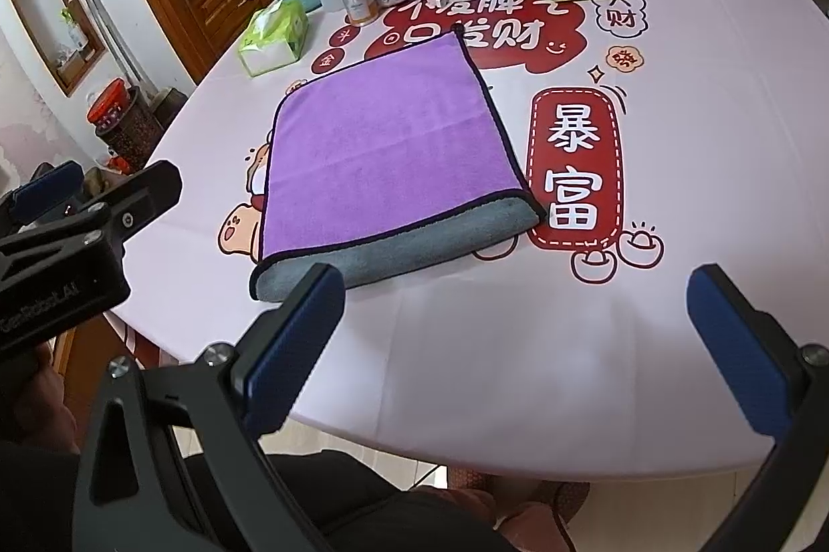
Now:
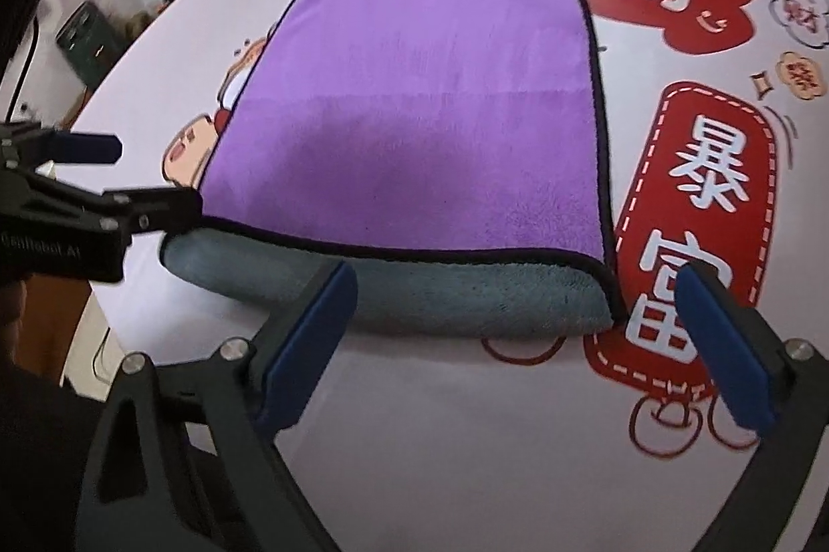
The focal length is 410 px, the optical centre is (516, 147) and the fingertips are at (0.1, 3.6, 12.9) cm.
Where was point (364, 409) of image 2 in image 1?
[420, 315]
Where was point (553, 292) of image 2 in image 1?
[500, 213]
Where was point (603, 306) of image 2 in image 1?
[529, 210]
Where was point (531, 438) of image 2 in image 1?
[520, 295]
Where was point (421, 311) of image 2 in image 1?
[434, 248]
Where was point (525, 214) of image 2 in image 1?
[472, 184]
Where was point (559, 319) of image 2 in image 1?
[508, 224]
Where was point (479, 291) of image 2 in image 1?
[461, 227]
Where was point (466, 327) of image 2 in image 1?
[462, 246]
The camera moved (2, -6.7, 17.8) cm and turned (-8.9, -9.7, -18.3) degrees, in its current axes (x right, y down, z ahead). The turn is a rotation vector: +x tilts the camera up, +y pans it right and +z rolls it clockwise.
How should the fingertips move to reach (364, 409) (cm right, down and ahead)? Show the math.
In image 1: (420, 315)
Lens distortion: too large to triangulate
Depth ≈ 17.2 cm
Right of the camera ≈ -8.0 cm
Down from the camera ≈ 13.8 cm
From the fingertips = (right, down, depth) − fingertips = (-8.0, 13.8, 17.2) − (0.1, 3.6, 12.9) = (-8.1, 10.2, 4.3) cm
Between the fingers? no
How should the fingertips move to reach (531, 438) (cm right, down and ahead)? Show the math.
In image 1: (520, 295)
Lens distortion: too large to triangulate
Depth ≈ 16.5 cm
Right of the camera ≈ 0.7 cm
Down from the camera ≈ 14.4 cm
From the fingertips = (right, down, depth) − fingertips = (0.7, 14.4, 16.5) − (0.1, 3.6, 12.9) = (0.6, 10.8, 3.6) cm
Between the fingers? no
